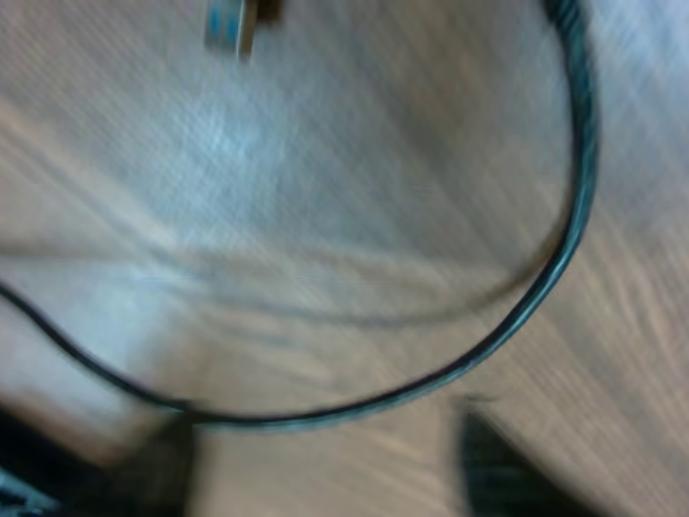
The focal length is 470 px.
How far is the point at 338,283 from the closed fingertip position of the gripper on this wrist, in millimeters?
66

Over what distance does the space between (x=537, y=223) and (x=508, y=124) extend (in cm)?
3.0

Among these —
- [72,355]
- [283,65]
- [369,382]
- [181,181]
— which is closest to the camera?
[283,65]

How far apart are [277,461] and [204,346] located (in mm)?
85

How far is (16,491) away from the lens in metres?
0.276

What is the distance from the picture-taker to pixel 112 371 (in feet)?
0.717

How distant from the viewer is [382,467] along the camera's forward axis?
220mm

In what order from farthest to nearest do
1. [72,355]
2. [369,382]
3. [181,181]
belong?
[72,355]
[369,382]
[181,181]

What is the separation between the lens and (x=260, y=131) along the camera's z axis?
0.128 metres

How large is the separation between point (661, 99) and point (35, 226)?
0.198m

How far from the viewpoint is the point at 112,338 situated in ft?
0.663

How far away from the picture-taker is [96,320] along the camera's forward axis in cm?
19.6

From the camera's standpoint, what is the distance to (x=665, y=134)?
108mm

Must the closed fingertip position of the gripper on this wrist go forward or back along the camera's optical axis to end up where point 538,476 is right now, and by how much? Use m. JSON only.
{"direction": "back", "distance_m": 0.030}

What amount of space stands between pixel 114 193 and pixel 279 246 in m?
0.058

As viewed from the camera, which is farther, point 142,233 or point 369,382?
point 369,382

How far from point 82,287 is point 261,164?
0.104 meters

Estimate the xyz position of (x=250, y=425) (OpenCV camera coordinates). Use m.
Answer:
(-0.045, 0.080, 0.221)

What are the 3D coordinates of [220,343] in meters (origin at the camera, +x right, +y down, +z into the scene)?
(-0.051, 0.035, 0.188)

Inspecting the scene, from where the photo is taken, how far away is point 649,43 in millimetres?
98

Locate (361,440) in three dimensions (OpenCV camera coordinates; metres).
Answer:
(0.007, 0.082, 0.209)

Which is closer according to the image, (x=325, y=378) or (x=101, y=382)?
(x=325, y=378)

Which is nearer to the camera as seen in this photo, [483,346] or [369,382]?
[483,346]

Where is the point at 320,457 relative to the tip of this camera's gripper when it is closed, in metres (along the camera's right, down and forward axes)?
(-0.008, 0.062, 0.130)

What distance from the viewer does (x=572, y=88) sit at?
10.7cm

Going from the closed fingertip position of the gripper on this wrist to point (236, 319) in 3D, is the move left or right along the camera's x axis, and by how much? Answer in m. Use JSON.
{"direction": "left", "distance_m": 0.038}

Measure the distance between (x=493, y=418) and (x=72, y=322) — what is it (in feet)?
0.596
